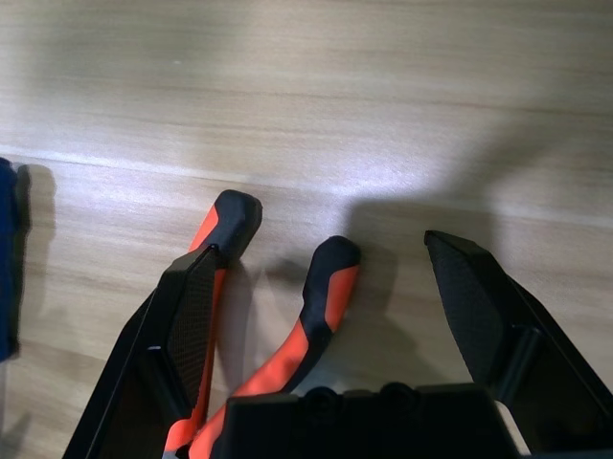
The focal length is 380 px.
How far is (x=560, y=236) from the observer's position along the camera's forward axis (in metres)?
0.13

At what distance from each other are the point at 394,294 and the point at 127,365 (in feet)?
0.32

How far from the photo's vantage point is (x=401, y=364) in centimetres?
14.1

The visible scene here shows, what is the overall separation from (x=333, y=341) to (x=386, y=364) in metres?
0.02

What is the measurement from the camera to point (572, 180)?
13.3 cm

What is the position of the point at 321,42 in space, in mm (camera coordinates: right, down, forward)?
(8, -74, 149)

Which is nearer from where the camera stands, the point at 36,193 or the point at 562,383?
the point at 562,383

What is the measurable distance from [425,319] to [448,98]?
0.08 meters

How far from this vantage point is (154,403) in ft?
0.27

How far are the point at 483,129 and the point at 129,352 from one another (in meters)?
0.14

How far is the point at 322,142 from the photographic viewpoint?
15.0 cm

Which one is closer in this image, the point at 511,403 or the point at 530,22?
the point at 511,403

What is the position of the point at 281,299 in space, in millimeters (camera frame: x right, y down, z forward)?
(-8, 28, 150)

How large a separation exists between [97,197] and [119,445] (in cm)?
12.8

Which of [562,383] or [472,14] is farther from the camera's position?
[472,14]

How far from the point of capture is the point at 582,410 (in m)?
0.07

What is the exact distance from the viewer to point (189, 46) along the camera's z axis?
6.35 inches

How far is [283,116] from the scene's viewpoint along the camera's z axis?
0.15m

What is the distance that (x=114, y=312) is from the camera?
16.0cm

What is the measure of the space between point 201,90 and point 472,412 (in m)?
0.15

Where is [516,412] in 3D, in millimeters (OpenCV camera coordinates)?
(48, 41, 84)
